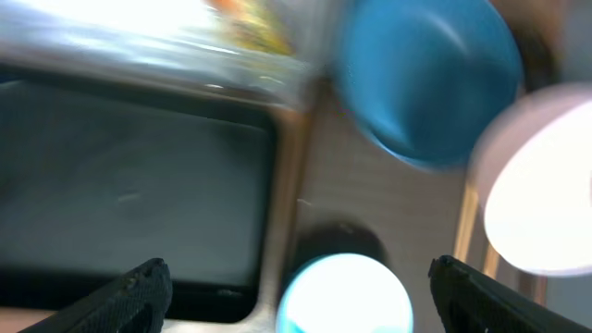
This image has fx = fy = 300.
Operator: how far forward along the gripper's pointing direction is the black tray seen at [136, 166] relative to the finger tips
Robot: I'd say 18.0 centimetres.
Operator: Horizontally speaking, is the black tray seen at [136, 166] right of the tool tip?
Robot: no
